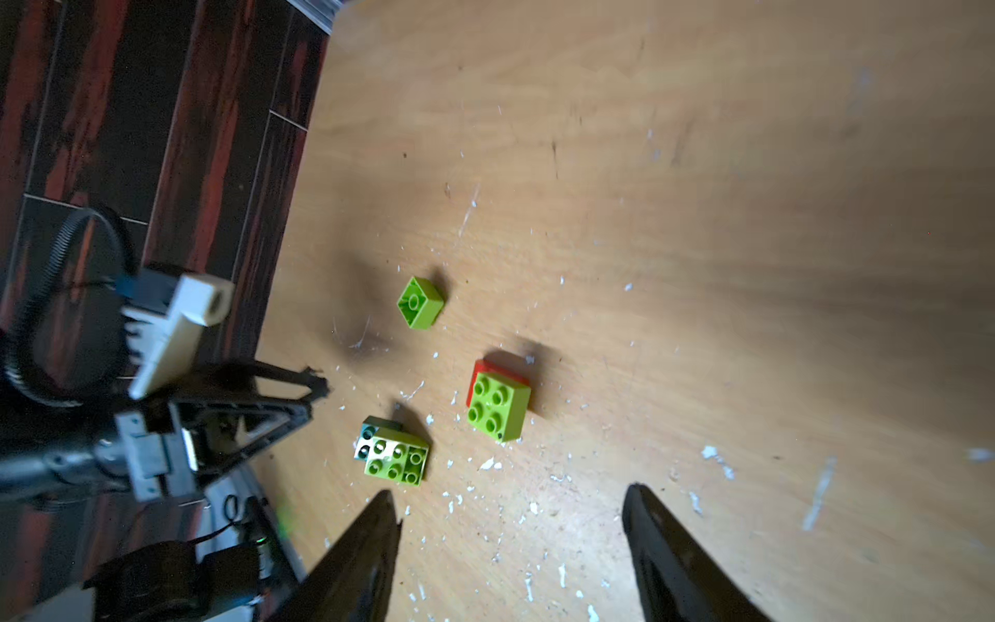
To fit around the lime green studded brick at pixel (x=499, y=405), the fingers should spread 35 millimetres.
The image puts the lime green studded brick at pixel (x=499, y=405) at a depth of 209 millimetres.
